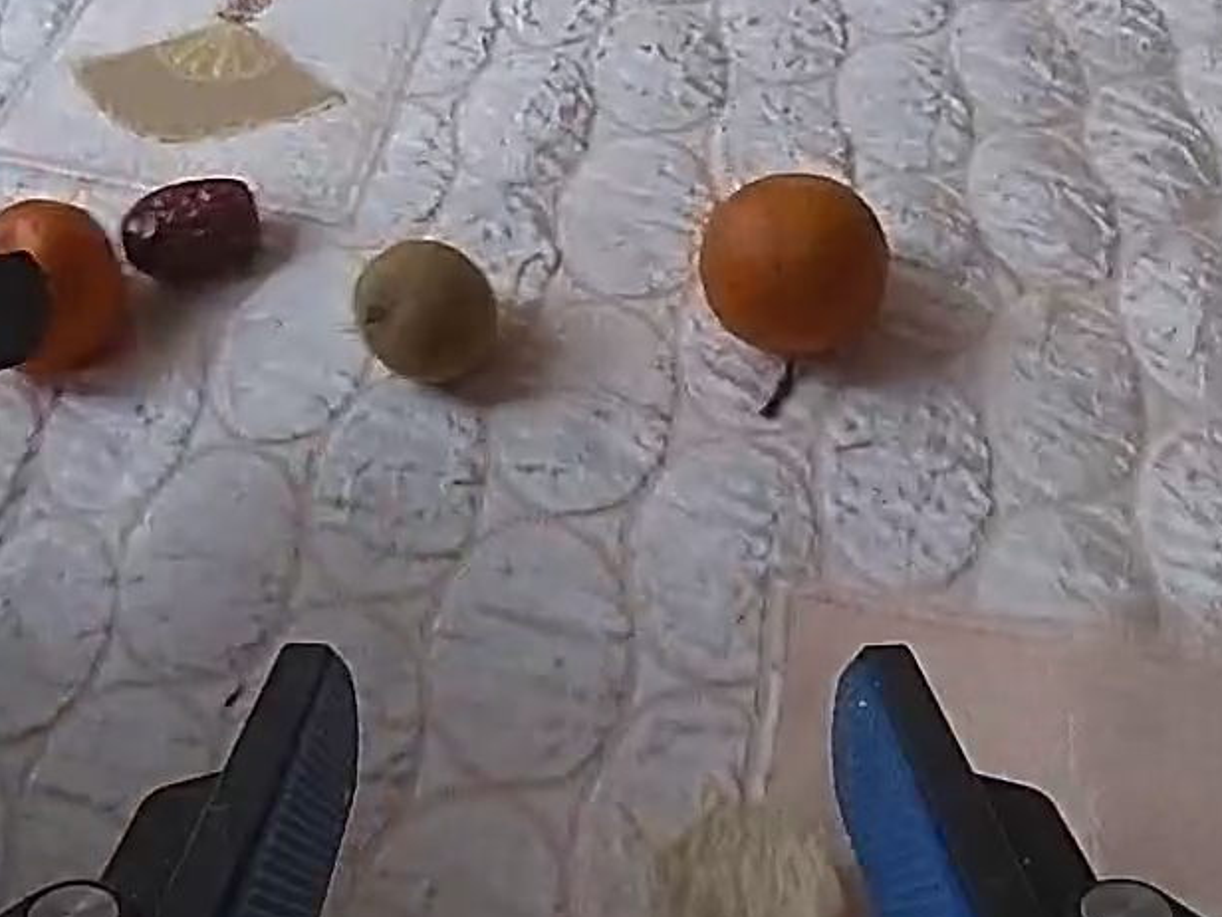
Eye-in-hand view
Q: In a vertically flipped version of this photo, is the small pale-brown fruit near 427,316 on the left or right?
A: Left.
Q: Suppose the small pale-brown fruit near 427,316 stays put and the smaller orange near 86,280 is blown away from it. Would the smaller orange near 86,280 drift to the right in the photo?
A: No.
